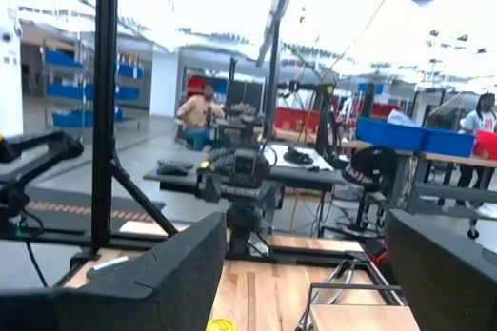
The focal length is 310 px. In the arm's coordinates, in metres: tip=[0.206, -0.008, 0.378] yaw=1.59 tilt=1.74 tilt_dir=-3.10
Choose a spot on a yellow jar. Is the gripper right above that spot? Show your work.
Yellow jar: pixel (221, 329)
Where the gripper would land: below the picture
Offset right in the picture ~ -0.052 m
Offset up in the picture ~ 0.287 m
Picture right, in the arm's axes = (cos(yaw), sin(yaw)) = (cos(1.59), sin(1.59)) = (-0.019, 1.000)
Picture up, in the arm's axes = (-sin(yaw), cos(yaw)) = (-1.000, -0.019)
Move = offset right * picture right + offset up * picture up = -0.052 * (-0.019, 1.000) + 0.287 * (-1.000, -0.019) = (-0.286, -0.057) m
New position = tip + move = (0.206, -0.008) + (-0.286, -0.057) = (-0.080, -0.065) m
Length of the move = sqrt((-0.286)**2 + (-0.057)**2) = 0.292 m
Lined up (within 0.02 m)? 0.292 >= 0.02, so no
